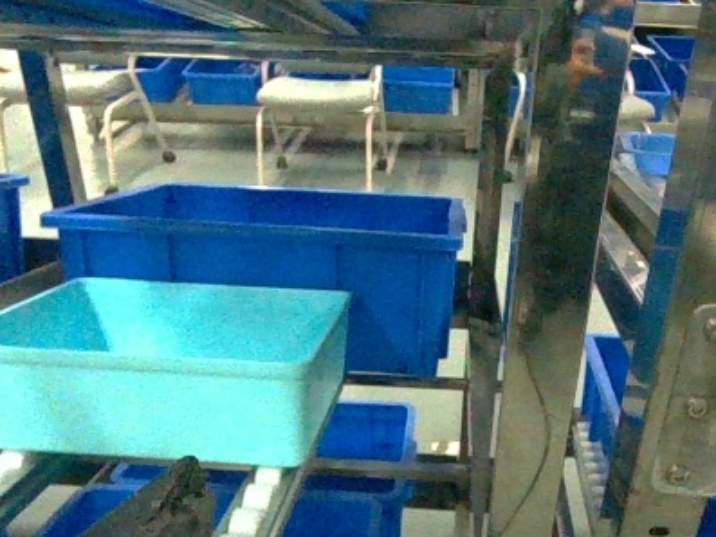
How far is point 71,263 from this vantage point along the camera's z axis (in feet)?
2.92

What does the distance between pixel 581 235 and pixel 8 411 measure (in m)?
0.54

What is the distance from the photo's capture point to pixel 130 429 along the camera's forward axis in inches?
25.19

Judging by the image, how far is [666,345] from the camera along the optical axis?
0.36m

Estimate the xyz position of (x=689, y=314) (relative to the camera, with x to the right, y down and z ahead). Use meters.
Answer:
(0.168, 0.023, 0.349)

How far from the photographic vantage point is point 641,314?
1.288 ft

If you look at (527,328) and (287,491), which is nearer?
(527,328)

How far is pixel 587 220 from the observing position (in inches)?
12.49

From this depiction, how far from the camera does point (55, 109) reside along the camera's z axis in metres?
1.12

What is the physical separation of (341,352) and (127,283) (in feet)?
0.86

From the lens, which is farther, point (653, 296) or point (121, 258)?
point (121, 258)

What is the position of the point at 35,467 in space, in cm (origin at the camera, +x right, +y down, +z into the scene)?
(-28.6, 17.9, 66.9)

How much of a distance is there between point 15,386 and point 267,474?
0.23m

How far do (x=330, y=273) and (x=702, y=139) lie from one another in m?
0.56

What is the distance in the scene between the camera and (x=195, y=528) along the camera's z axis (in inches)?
3.90

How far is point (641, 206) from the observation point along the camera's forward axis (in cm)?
69.6

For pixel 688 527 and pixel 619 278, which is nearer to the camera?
pixel 688 527

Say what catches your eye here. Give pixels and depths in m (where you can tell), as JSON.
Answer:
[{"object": "shelf post", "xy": [556, 233], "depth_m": 0.322}, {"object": "turquoise bin", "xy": [143, 368]}]
